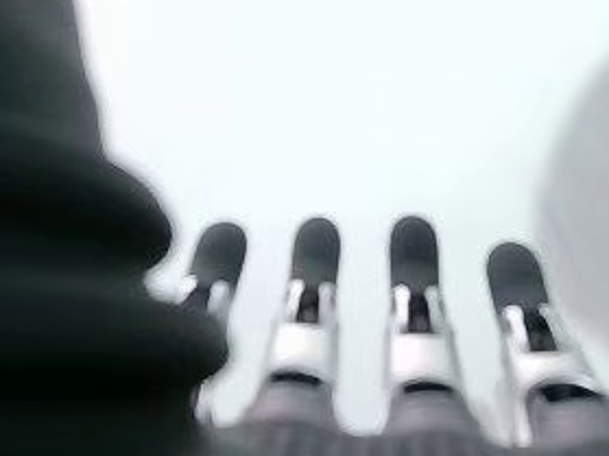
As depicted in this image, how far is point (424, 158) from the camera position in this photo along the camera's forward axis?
347 mm

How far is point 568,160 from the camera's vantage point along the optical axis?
1.005 ft

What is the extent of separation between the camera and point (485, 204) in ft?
1.07

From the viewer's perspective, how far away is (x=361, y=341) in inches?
14.16

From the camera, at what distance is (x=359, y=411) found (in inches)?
14.62

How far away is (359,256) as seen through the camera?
0.36 meters

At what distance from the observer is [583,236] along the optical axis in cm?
30.0
